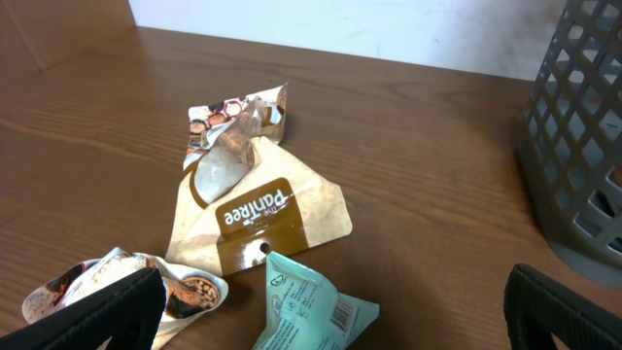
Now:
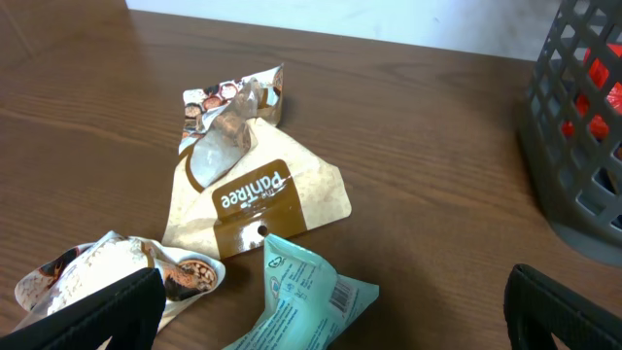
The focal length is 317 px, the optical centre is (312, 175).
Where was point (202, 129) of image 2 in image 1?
[206, 146]
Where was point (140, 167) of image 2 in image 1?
[145, 182]
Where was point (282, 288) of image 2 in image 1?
[284, 306]
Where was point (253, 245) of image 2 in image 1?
[255, 262]
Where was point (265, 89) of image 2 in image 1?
[269, 108]
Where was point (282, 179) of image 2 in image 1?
[284, 197]
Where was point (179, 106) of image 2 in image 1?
[184, 122]
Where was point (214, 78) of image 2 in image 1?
[219, 94]
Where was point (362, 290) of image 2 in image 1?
[362, 309]
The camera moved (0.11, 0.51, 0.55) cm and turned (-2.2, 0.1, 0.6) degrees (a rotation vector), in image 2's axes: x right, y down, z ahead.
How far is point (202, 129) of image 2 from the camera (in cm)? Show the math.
Match in image 1: (206, 146)
Lens distortion: small
With the camera's turn undone = (206, 146) rotated by (2.2, -0.1, -0.6) degrees = (205, 135)
Parallax in y = 135 - 129 = 6 px, too small to triangulate
Depth by eye ≈ 34.4 cm
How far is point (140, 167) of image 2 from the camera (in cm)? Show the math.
Match in image 1: (145, 182)
Lens distortion: small
With the camera's turn undone = (145, 182) rotated by (2.2, -0.1, -0.6) degrees = (144, 172)
Parallax in y = 172 - 167 = 5 px, too small to triangulate
Depth by eye ≈ 31.5 cm
